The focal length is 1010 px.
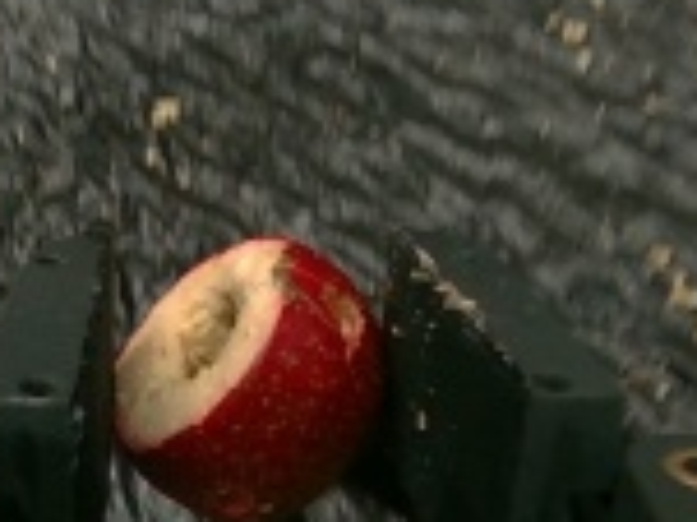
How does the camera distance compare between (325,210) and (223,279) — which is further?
(325,210)

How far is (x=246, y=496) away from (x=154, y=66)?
3.63 inches

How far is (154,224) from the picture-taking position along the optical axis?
0.480 ft

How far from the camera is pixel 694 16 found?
136mm

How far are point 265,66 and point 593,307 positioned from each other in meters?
0.06

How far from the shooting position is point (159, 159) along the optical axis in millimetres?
152

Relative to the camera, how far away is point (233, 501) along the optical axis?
8.9cm

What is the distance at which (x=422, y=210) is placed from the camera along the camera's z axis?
0.446 feet

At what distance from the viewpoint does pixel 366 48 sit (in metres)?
0.15

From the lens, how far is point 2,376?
0.07 m

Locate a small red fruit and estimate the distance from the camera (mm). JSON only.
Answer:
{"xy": [256, 385], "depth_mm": 88}

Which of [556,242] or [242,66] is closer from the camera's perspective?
[556,242]

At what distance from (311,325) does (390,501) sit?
2.8 cm

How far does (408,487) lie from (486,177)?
5.0 cm

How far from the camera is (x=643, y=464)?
72 mm

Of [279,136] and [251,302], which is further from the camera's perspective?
[279,136]

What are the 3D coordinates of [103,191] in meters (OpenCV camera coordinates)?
(-0.038, -0.011, 0.152)

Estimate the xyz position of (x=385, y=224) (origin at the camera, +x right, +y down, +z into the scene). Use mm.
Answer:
(4, -5, 136)
